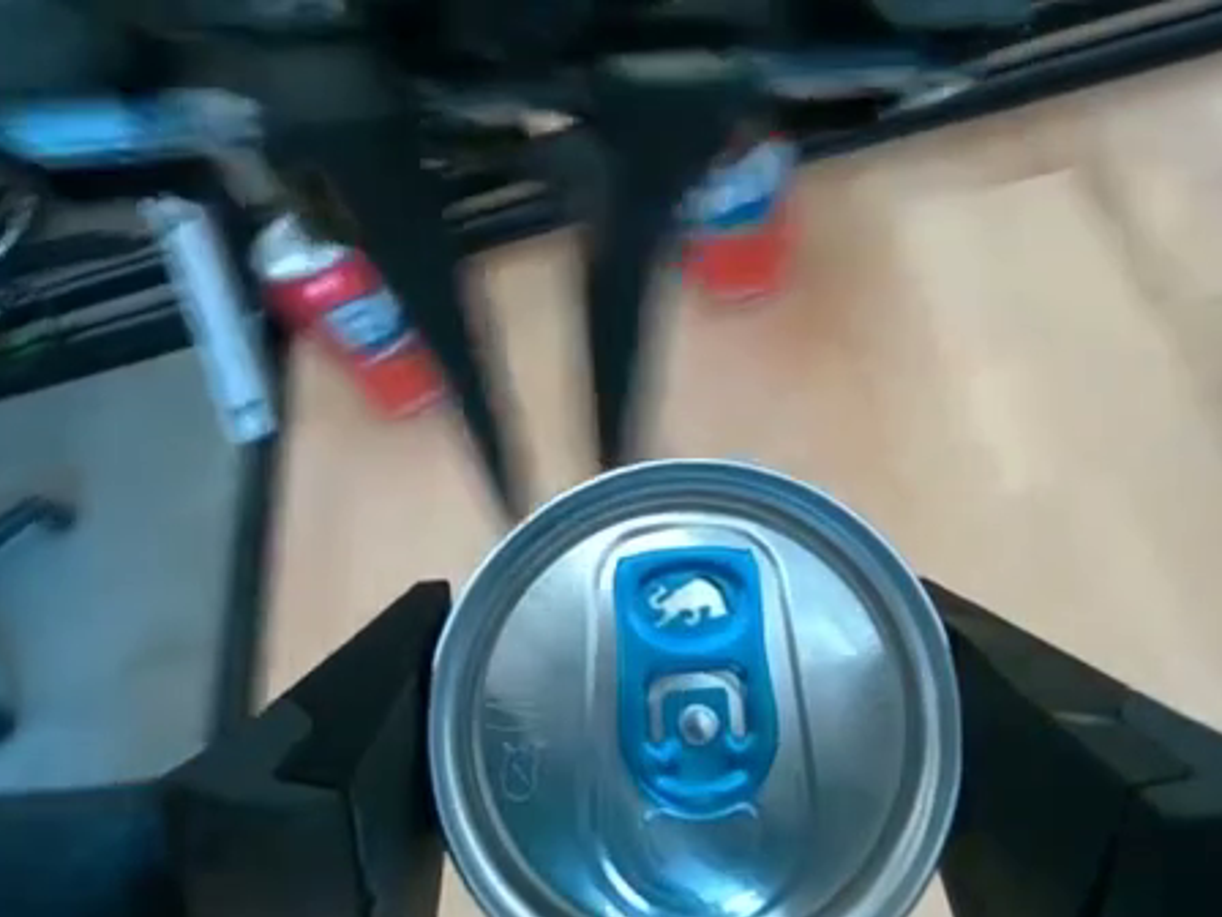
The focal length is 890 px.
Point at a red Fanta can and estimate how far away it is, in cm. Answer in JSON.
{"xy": [331, 298], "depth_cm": 43.1}
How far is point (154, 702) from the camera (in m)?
1.47
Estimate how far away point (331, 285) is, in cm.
42.6
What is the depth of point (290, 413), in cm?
55.3
